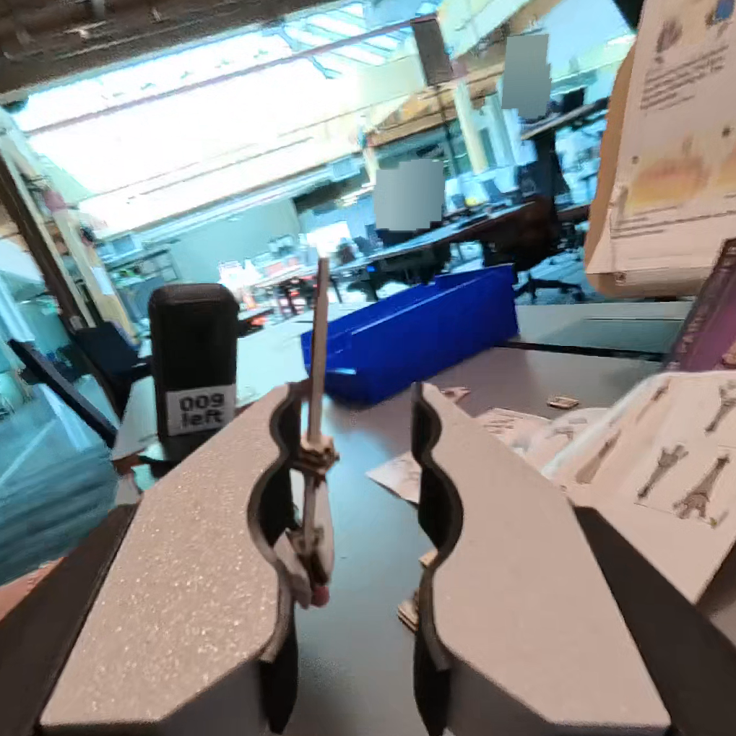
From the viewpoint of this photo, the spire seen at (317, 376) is 18.2 cm away.
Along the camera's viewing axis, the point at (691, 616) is 7.2 cm out.
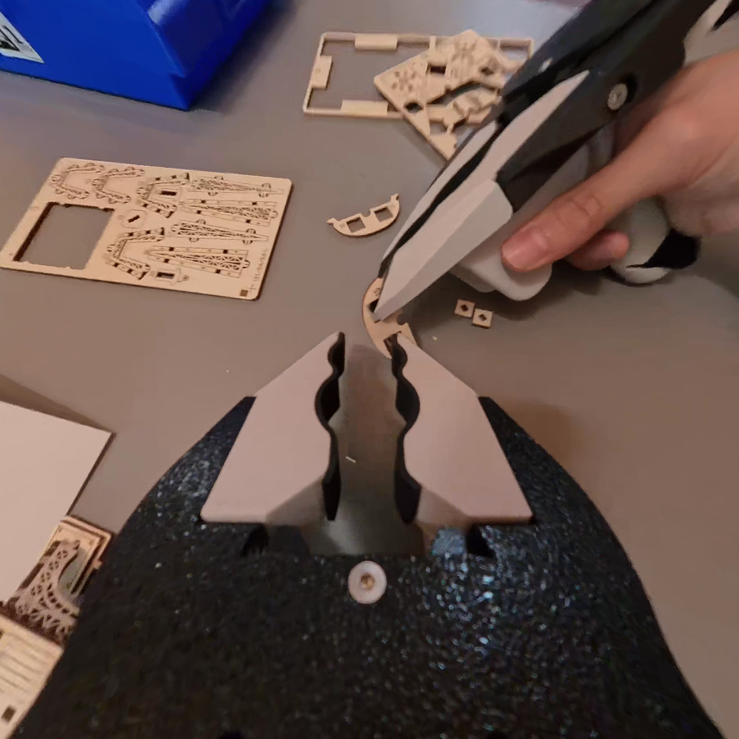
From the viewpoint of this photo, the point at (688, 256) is 15.7 cm away.
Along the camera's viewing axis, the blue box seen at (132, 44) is 19.2 cm out.
